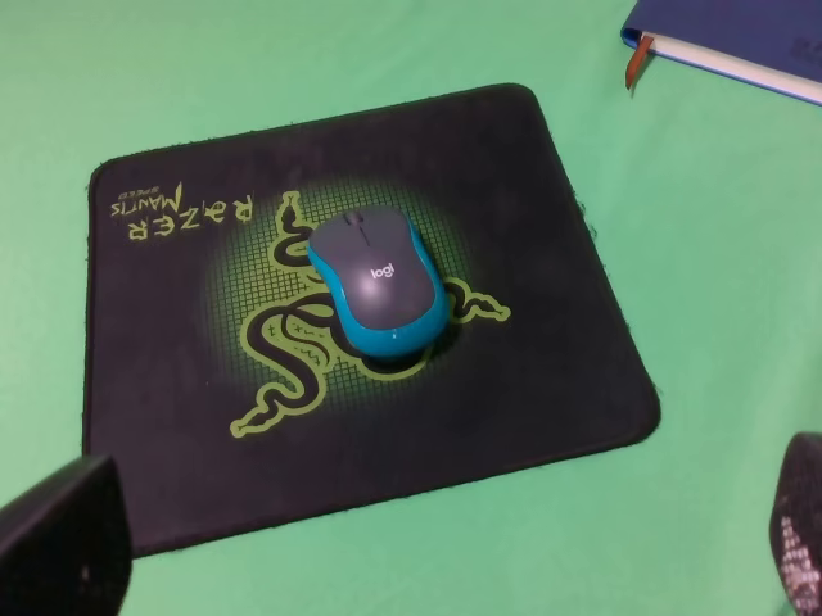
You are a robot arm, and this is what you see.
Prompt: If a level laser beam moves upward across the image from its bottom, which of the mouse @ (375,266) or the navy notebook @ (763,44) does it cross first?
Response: the mouse

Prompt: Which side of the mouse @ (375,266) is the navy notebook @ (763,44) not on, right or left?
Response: left

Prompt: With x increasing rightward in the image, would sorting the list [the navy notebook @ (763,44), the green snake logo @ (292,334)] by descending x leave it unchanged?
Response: yes

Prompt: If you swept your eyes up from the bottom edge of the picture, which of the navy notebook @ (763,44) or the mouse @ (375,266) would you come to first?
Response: the mouse

